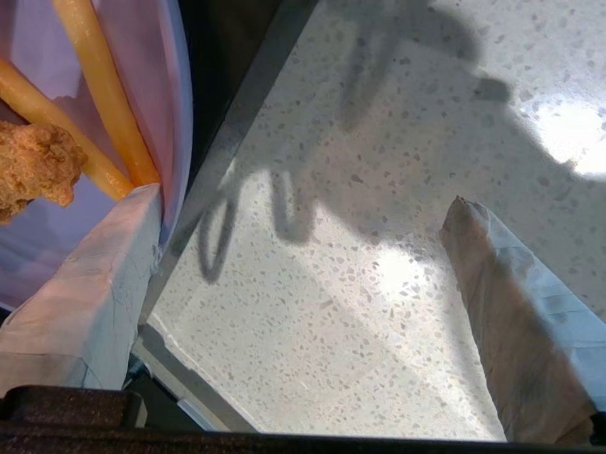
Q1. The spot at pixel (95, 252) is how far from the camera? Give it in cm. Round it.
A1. approx. 9 cm

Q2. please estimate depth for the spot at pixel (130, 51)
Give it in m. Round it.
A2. approx. 0.13 m

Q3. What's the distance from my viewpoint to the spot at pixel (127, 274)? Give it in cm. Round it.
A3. approx. 9 cm

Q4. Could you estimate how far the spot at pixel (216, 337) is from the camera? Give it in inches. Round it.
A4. approx. 10 in

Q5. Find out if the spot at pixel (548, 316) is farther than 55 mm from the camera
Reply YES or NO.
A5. YES

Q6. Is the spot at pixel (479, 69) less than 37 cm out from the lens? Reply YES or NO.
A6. YES

